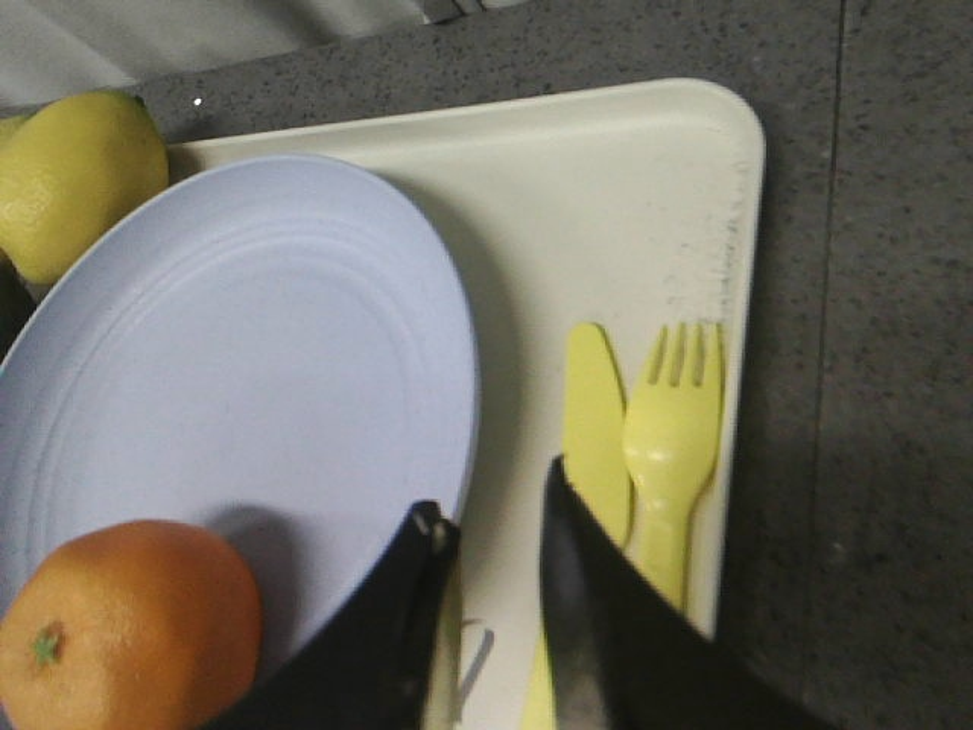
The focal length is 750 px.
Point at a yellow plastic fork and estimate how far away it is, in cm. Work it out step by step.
Pixel: (671, 434)
Edge pixels: (626, 460), (712, 469)
Size in pixels = √((712 − 626)² + (469 − 460)²) = 86 px
True size ≈ 2.3 cm
Distance = focal length × true size ÷ size in pixels = 750 × 2.3 ÷ 86 = 20.1 cm
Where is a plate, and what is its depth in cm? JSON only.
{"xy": [248, 368], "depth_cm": 29.1}
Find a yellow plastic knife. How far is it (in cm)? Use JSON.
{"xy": [596, 470], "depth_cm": 21.4}
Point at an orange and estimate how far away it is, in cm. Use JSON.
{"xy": [129, 631], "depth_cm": 19.4}
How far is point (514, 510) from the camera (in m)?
0.224
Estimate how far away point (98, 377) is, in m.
0.327
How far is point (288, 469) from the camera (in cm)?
26.5
